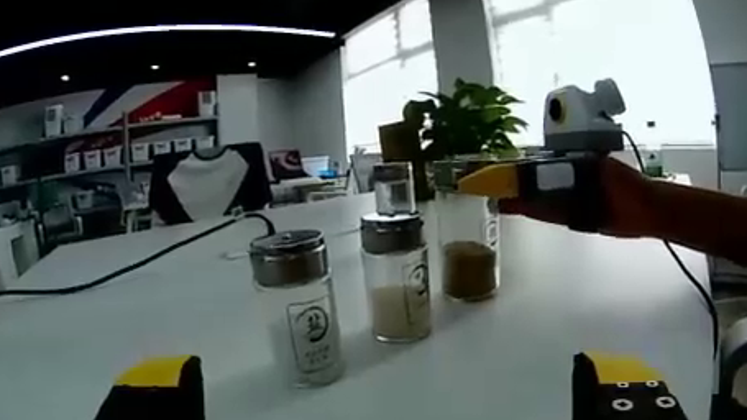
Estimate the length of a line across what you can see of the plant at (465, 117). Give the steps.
True size ≈ 32.1 cm
Opposite edges: (408, 123), (511, 113)
Size in the image = √((511 − 408)² + (123 − 113)²) = 103 px
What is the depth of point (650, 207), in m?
0.242
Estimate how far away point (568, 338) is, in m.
0.201
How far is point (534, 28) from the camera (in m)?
2.259
